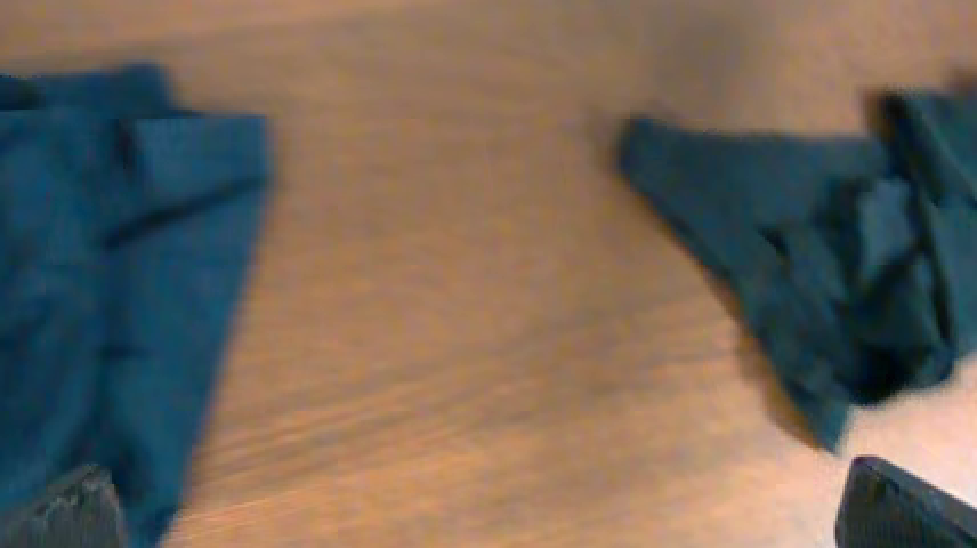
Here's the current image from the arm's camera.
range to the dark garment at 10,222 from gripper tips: 329 mm
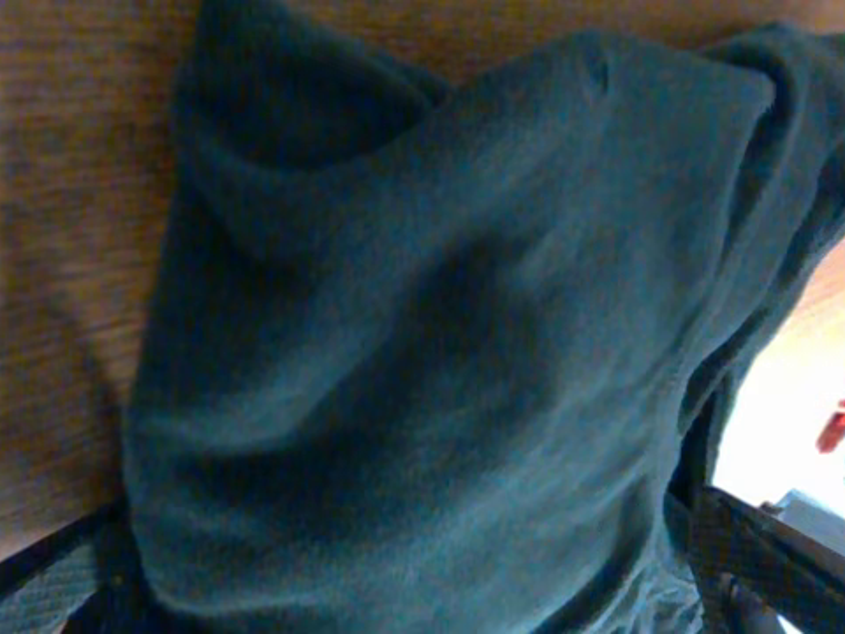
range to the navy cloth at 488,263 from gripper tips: 44 mm
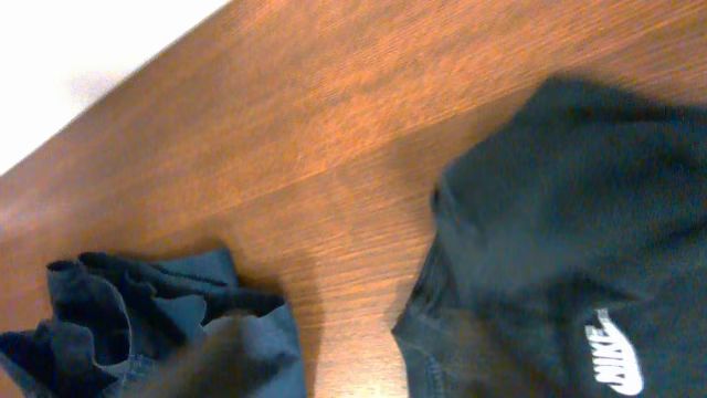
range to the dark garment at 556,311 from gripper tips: 145 mm
